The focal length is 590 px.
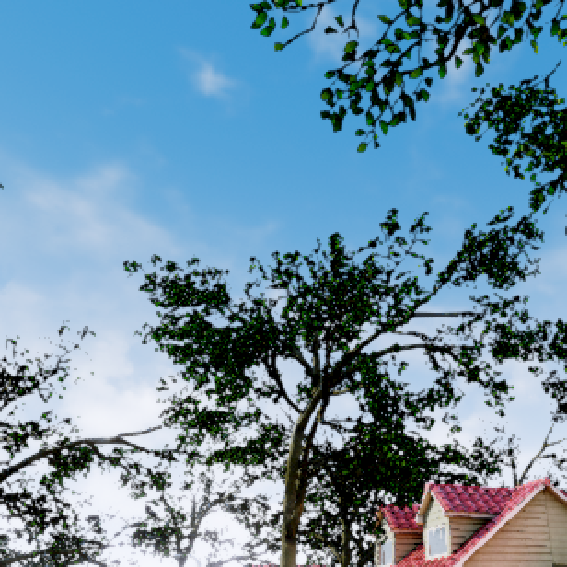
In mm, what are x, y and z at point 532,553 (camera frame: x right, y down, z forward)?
(9231, 10062, 19757)

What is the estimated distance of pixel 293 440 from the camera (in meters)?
36.5

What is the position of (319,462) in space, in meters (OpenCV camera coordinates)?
(2.55, 11.77, 37.65)

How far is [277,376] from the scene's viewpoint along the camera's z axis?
38527 millimetres

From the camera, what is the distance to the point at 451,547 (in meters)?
19.7

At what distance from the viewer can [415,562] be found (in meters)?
22.3

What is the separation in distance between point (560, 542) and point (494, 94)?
16420mm

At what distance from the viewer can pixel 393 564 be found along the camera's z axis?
78.8 feet

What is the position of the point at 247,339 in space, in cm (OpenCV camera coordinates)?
(-187, 371, 3795)

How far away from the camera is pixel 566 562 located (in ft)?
65.2

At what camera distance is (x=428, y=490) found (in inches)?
847

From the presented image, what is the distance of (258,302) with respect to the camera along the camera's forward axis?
116 feet

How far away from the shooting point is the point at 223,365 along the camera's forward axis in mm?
37653
